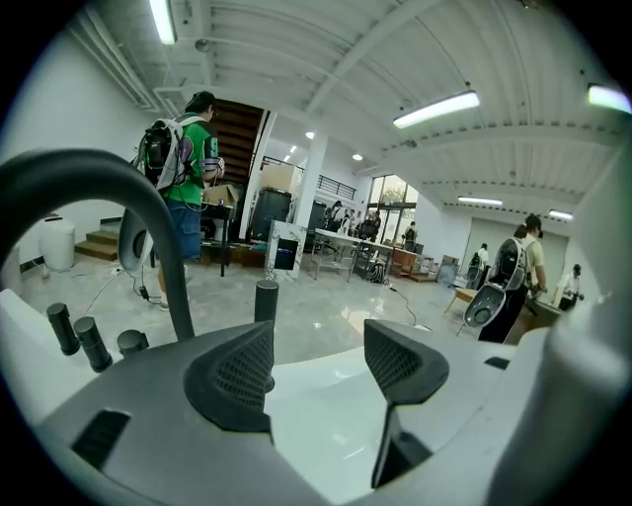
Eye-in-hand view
Tell me the distance from the viewpoint to the surface at x=395, y=259.
[a] 3.95 meters
[b] 2.78 meters
[c] 1.38 meters
[d] 1.96 meters
-> [a] 3.95 meters
From the camera's point of view, is the surface at x=238, y=255 or the surface at x=429, y=286 farther away?
[a] the surface at x=429, y=286
[b] the surface at x=238, y=255
-> [a] the surface at x=429, y=286
Please determine whether the surface at x=258, y=228 is closer to the camera than the surface at x=276, y=169.
[a] No
[b] Yes
-> [b] Yes
How much is the distance from the surface at x=276, y=169 to the surface at x=238, y=255?
[a] 2.62 meters
[b] 1.50 meters
-> [a] 2.62 meters
How far is the surface at x=357, y=379 from where the picture was taken?
[a] 0.25 meters
[b] 0.12 meters
-> [a] 0.25 meters
Are the camera and the surface at x=189, y=335 separated by more than 0.1 meters?
[a] No
[b] Yes
-> [b] Yes
Distance from the surface at x=357, y=379 to the surface at x=395, y=259?
[a] 2.63 meters
[b] 1.62 meters
[c] 4.24 meters
-> [c] 4.24 meters
